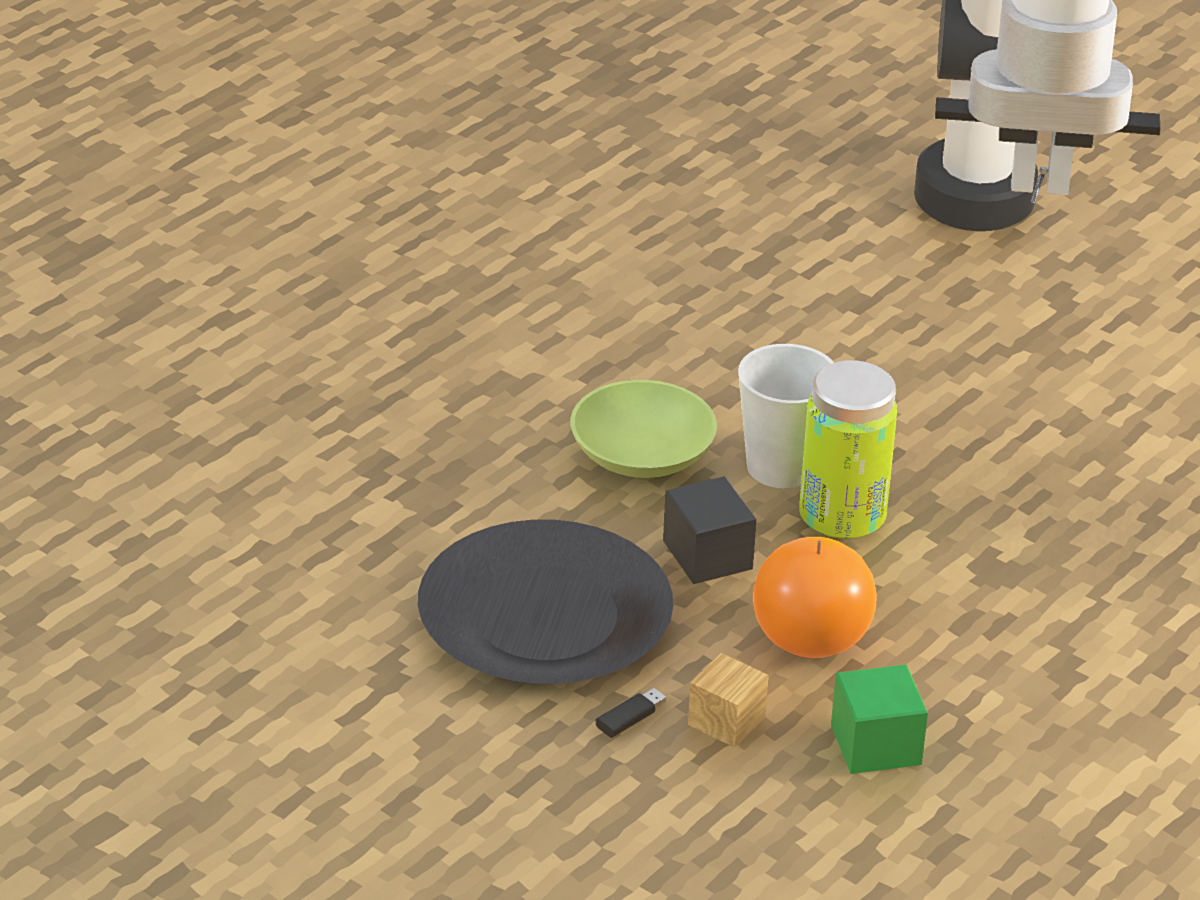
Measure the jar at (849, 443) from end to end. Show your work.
Real span ≈ 12.6 cm
Edge pixels: (841, 538), (856, 361)
Span in the image = √((856 - 841)² + (538 - 361)²) = 178 px
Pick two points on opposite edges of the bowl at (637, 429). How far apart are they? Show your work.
Real span ≈ 10.4 cm
Edge pixels: (572, 429), (716, 429)
Span in the image = 716 - 572 = 144 px
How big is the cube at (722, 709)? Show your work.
Real span ≈ 5.1 cm
Edge pixels: (710, 735), (744, 664)
Span in the image = √((744 - 710)² + (735 - 664)²) = 79 px
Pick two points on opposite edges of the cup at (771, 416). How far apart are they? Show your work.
Real span ≈ 10.0 cm
Edge pixels: (755, 479), (791, 344)
Span in the image = √((791 - 755)² + (479 - 344)²) = 140 px
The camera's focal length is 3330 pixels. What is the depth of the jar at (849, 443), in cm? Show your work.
Depth = focal length × real span / span in the image = 3330 × 12.6 / 178 = 235.7 cm
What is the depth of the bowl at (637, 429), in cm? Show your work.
Depth = focal length × real span / span in the image = 3330 × 10.4 / 144 = 240.5 cm
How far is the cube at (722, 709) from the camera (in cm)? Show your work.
Depth = focal length × real span / span in the image = 3330 × 5.1 / 79 = 215.0 cm
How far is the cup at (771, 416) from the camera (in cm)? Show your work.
Depth = focal length × real span / span in the image = 3330 × 10.0 / 140 = 237.9 cm
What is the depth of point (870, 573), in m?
2.222
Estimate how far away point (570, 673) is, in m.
2.197
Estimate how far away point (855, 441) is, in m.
2.281
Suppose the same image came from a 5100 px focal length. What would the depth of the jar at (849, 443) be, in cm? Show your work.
Depth = focal length × real span / span in the image = 5100 × 12.6 / 178 = 361.0 cm
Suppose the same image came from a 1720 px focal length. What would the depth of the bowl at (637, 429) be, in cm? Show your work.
Depth = focal length × real span / span in the image = 1720 × 10.4 / 144 = 124.2 cm
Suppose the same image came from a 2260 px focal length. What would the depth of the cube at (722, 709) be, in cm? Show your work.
Depth = focal length × real span / span in the image = 2260 × 5.1 / 79 = 145.9 cm
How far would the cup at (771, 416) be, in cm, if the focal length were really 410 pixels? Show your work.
Depth = focal length × real span / span in the image = 410 × 10.0 / 140 = 29.3 cm
